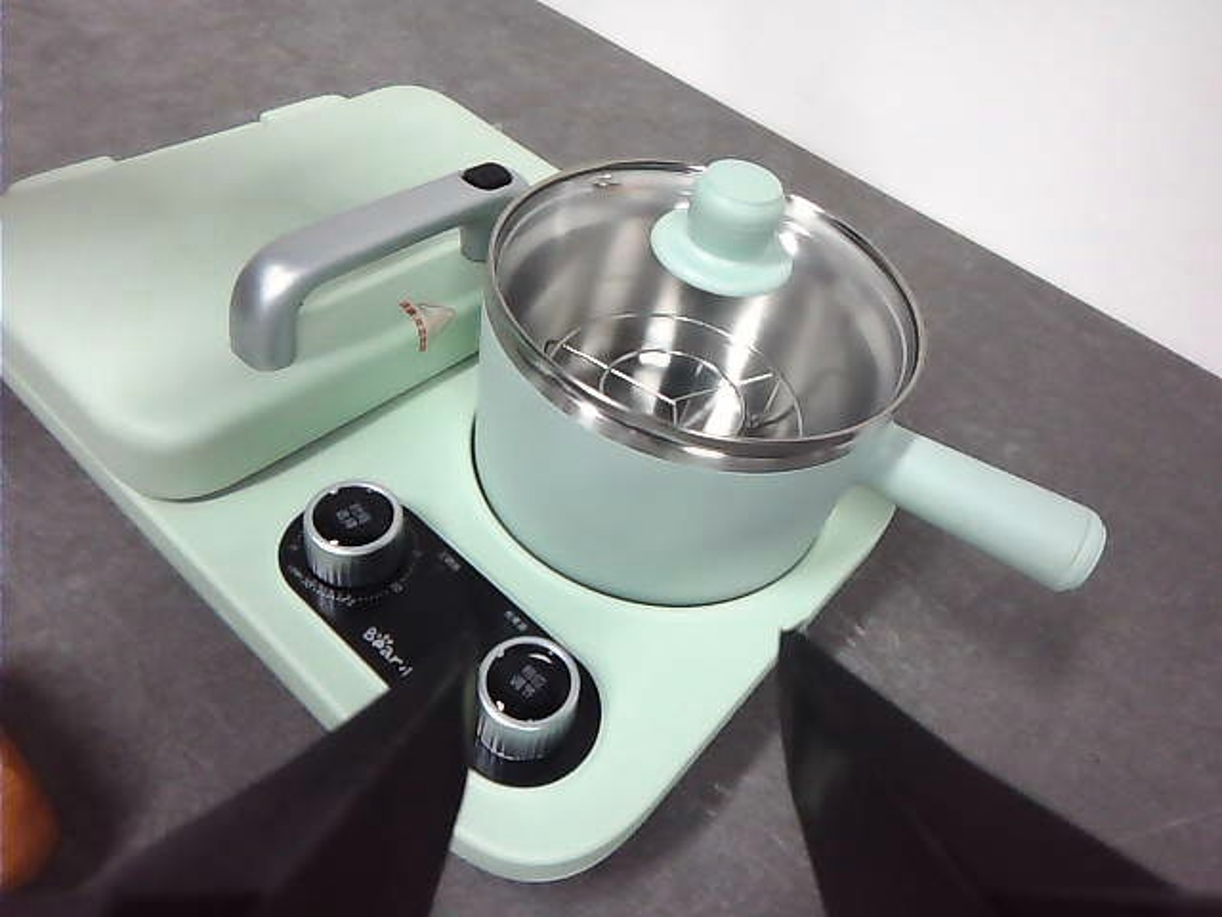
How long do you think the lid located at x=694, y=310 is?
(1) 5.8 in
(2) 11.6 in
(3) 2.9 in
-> 1
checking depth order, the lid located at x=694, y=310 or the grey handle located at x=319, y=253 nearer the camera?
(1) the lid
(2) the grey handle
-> 2
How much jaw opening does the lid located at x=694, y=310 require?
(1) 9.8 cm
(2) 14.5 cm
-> 1
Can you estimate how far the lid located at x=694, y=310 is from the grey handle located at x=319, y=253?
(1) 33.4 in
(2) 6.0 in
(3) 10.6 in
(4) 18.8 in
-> 2
